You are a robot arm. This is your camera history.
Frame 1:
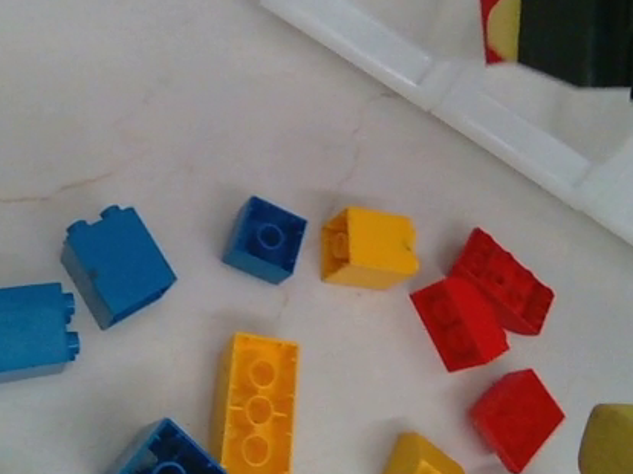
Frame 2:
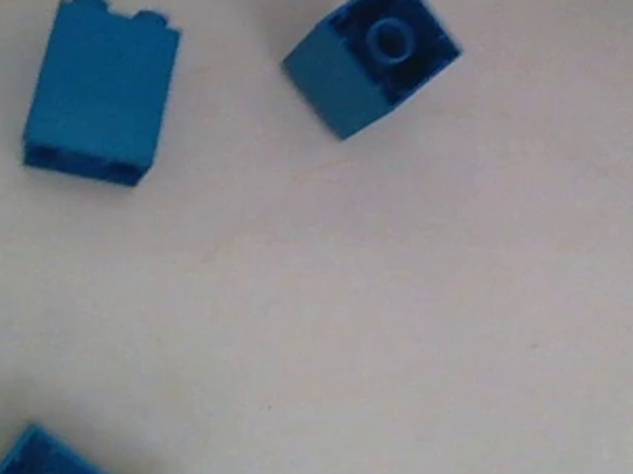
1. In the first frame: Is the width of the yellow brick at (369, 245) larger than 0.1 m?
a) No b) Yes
a
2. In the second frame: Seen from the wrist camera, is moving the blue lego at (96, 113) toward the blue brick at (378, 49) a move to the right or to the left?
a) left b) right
b
